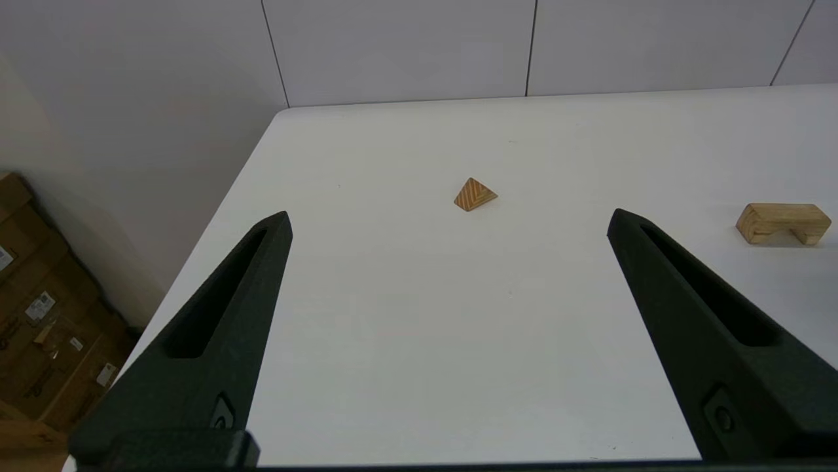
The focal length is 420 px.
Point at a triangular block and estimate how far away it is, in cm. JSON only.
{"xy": [475, 194], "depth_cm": 47.0}
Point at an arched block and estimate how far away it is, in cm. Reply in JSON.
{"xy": [782, 222], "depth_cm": 38.9}
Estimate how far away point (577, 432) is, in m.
0.280
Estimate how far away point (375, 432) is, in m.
0.285
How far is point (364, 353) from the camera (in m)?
0.334
